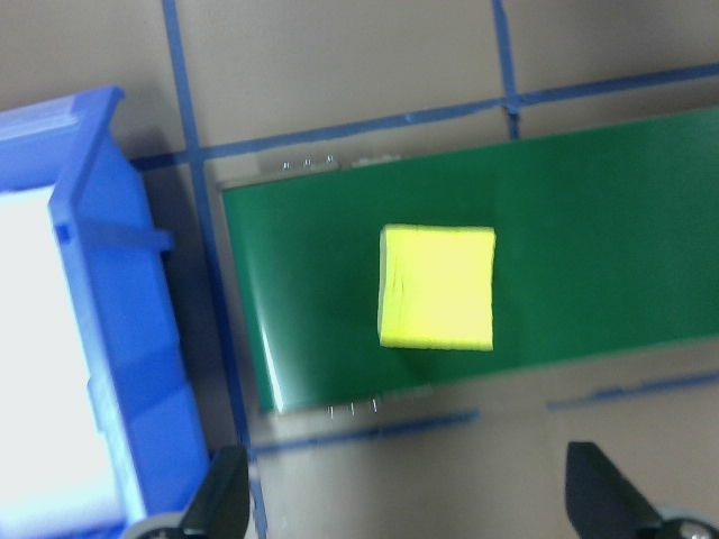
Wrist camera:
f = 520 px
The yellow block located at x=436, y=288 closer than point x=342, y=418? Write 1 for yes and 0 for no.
1
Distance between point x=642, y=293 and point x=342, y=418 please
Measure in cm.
Looks like 22.9 cm.
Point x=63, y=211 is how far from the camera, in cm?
Roughly 26.2 cm.
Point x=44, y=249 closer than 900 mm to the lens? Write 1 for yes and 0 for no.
1
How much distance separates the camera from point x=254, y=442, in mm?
Estimated at 405 mm.
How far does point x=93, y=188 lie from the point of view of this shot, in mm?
Around 307 mm.
